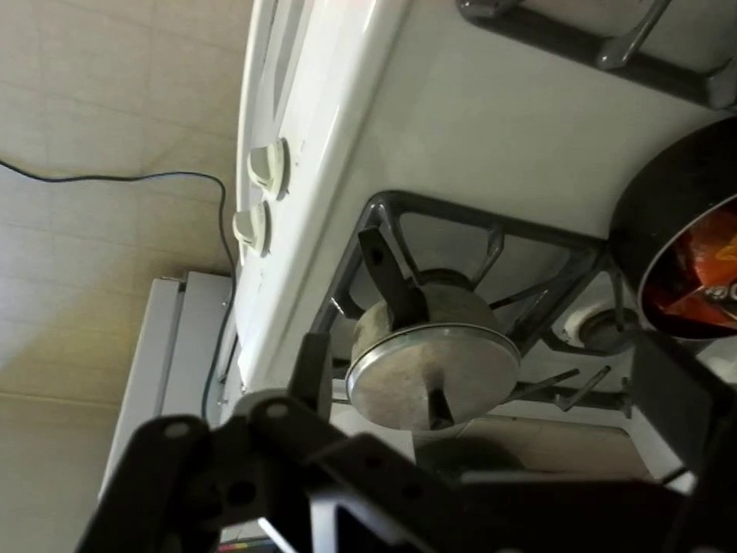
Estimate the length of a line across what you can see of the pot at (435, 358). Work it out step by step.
Real size ≈ 13.3 cm
Edge pixels: (356, 326), (507, 338)
Apparent size = √((507 - 356)² + (338 - 326)²) = 151 px
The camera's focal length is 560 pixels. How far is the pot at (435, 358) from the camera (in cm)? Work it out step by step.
Distance = focal length · real size / apparent size = 560 · 13.3 / 151 = 49.3 cm
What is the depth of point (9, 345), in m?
2.019
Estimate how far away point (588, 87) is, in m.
0.409
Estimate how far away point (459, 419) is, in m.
0.548
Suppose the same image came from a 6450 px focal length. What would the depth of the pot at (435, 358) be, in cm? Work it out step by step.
Distance = focal length · real size / apparent size = 6450 · 13.3 / 151 = 568.1 cm
